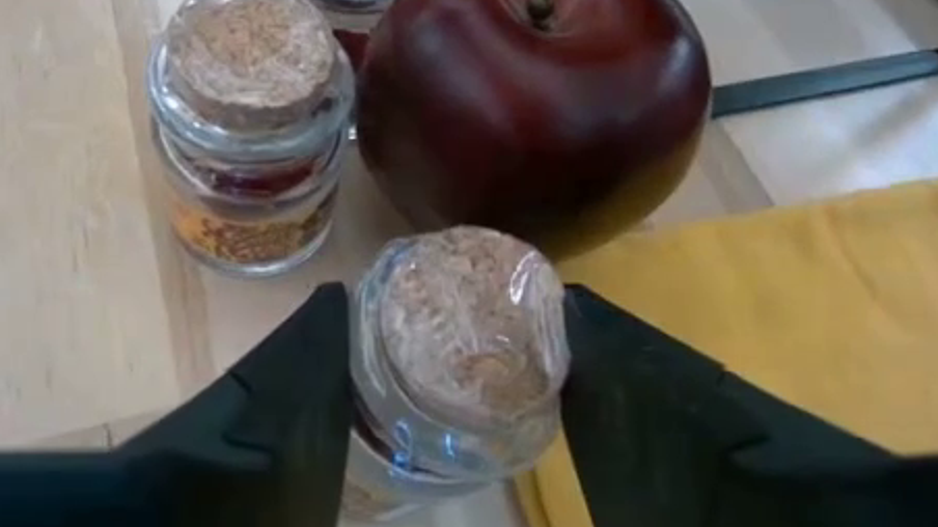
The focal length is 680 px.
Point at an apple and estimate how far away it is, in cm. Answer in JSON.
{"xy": [538, 69], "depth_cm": 11.5}
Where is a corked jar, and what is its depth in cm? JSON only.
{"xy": [457, 349], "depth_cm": 9.5}
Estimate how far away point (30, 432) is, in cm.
13.6
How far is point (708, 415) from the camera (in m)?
0.065
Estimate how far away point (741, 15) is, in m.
0.244
